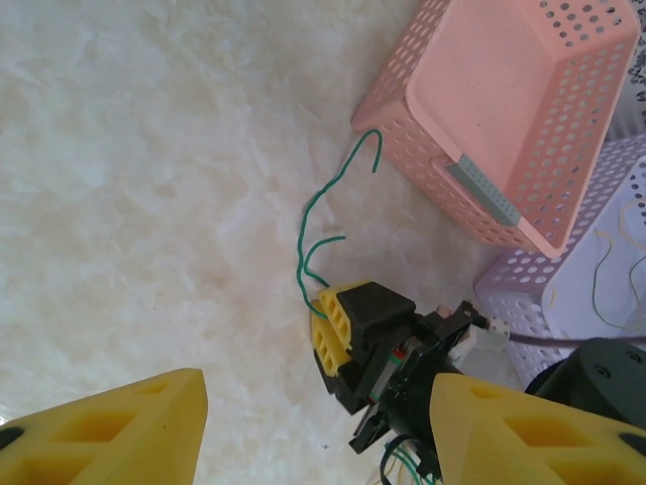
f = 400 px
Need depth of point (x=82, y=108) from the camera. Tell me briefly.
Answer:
0.243 metres.
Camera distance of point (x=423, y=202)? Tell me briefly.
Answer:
0.376 metres from the camera.
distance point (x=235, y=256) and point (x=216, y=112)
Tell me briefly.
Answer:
Around 0.103 metres, point to point.
